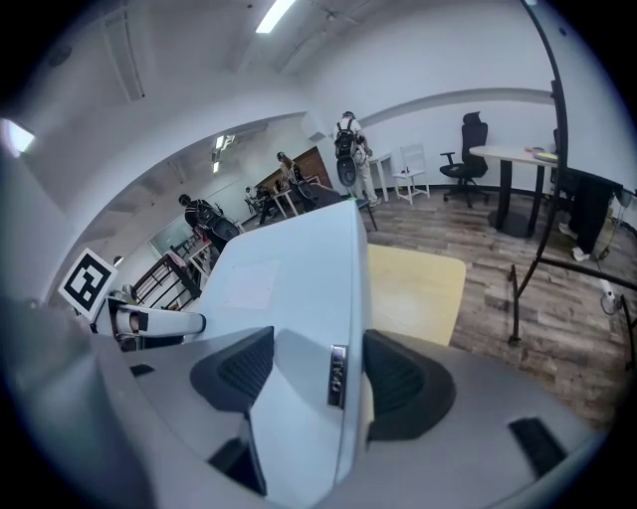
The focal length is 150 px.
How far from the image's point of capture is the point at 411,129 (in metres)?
1.817

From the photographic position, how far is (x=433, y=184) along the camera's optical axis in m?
2.173

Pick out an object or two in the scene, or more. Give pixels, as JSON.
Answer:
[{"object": "small metal tag", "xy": [336, 376]}, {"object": "folder", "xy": [290, 267]}]

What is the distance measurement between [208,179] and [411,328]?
24.811 ft

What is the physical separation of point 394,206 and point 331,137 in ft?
6.930

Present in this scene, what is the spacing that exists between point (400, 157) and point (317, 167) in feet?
7.781

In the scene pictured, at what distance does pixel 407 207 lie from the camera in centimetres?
205.2

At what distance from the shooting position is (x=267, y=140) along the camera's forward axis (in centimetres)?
417.9

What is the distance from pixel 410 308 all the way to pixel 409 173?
251.9cm

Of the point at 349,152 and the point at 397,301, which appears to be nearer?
the point at 397,301

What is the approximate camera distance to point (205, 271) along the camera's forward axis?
2.957 meters

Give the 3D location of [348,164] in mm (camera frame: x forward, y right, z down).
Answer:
(2033, 415, -1373)

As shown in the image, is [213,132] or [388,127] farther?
[388,127]

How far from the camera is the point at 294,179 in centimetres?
326.1

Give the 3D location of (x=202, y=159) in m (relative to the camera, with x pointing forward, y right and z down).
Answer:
(4.307, -4.611, -3.734)

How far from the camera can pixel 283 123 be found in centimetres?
337.4

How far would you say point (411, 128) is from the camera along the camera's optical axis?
71.08 inches

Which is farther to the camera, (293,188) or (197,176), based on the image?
(197,176)
